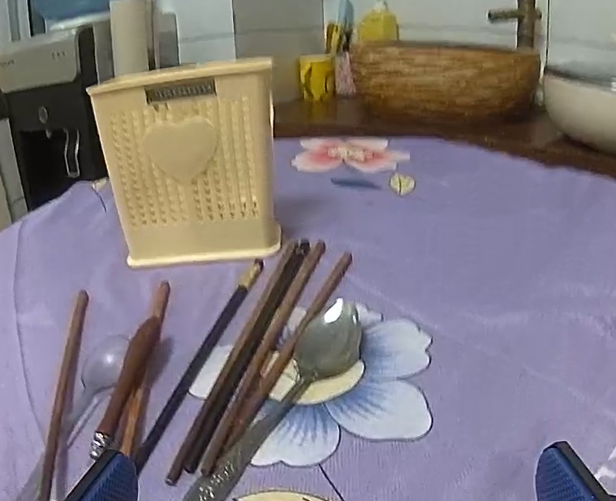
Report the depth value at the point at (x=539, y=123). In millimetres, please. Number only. 901
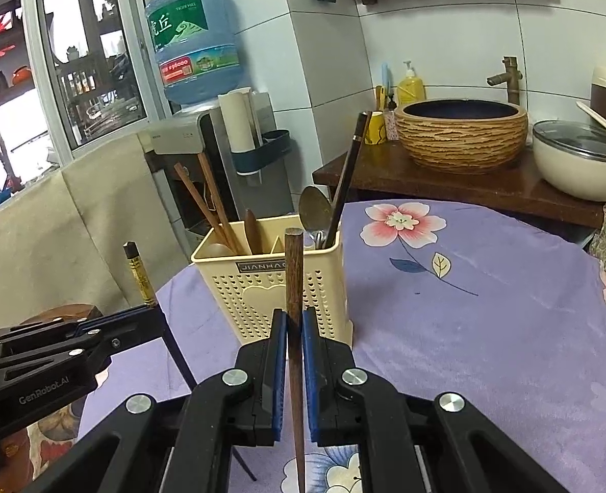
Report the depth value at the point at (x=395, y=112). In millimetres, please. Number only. 764
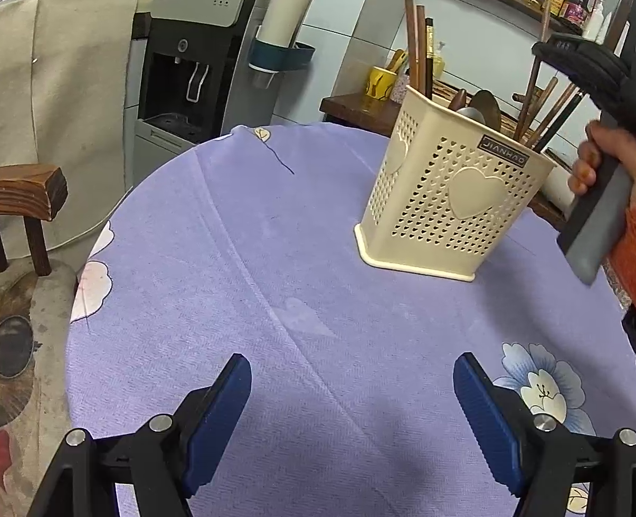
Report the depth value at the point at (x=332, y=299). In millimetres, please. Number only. 249
